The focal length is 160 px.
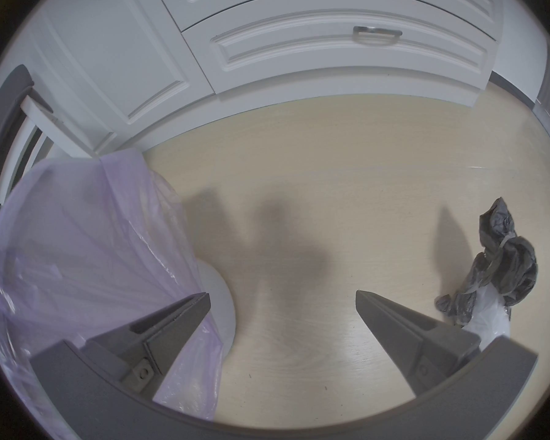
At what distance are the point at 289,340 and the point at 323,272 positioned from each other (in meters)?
0.10

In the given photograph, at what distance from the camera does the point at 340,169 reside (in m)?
0.24

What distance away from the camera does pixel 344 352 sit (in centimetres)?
15.1

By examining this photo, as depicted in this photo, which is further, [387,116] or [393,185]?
[387,116]

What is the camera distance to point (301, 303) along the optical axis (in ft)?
0.62

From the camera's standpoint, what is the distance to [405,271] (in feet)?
0.54

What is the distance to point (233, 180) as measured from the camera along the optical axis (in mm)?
298

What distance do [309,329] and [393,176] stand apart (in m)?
0.26

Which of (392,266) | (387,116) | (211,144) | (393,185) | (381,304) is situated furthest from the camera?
(211,144)

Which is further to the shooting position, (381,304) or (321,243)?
(321,243)

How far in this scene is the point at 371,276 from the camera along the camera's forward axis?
177 millimetres

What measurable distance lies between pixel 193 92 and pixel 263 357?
0.57 metres

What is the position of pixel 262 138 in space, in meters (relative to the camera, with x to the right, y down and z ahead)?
(-0.028, -0.178, 0.323)

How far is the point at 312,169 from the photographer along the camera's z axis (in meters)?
0.26

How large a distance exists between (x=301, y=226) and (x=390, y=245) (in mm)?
128

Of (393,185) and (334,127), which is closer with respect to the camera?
(393,185)

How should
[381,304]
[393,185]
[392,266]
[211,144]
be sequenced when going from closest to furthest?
[381,304] → [392,266] → [393,185] → [211,144]

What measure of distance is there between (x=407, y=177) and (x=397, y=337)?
25.6 centimetres

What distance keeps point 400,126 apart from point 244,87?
0.37 m

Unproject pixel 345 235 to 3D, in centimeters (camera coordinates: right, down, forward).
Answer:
(9.6, 2.2, 20.6)

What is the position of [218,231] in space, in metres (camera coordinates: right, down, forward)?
(-0.096, 0.020, 0.263)

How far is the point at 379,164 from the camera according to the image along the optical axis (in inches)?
8.98

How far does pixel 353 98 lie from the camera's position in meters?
0.31
